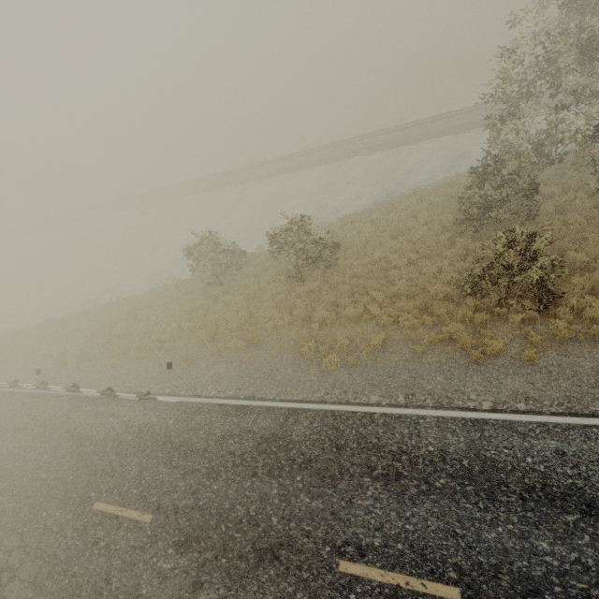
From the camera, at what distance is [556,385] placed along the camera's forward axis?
313 inches

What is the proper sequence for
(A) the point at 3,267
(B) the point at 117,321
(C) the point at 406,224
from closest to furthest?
(C) the point at 406,224
(B) the point at 117,321
(A) the point at 3,267

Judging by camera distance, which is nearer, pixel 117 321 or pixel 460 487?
pixel 460 487

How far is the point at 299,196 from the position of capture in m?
26.9

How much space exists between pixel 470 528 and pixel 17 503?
43.4 feet

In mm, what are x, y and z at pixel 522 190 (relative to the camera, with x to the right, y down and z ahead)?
(9060, -4426, 12156)

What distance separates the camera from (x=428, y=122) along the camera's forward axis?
29234 mm

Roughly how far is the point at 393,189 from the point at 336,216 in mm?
4755

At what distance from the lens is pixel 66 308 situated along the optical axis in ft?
74.0

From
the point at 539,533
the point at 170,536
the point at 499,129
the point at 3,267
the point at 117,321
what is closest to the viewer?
the point at 539,533

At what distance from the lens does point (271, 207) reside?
88.0 feet

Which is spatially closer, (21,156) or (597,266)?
(597,266)

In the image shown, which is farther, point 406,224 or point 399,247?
point 406,224

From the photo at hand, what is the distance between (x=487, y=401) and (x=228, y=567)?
7540mm

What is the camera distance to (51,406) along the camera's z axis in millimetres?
13094

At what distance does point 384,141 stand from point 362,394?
28.4m

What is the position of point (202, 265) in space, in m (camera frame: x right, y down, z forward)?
(-5.16, -1.82, 15.96)

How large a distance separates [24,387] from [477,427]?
18.5 m

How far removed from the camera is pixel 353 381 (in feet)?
32.3

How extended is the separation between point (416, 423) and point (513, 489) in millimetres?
2316

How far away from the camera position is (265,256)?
18156 mm
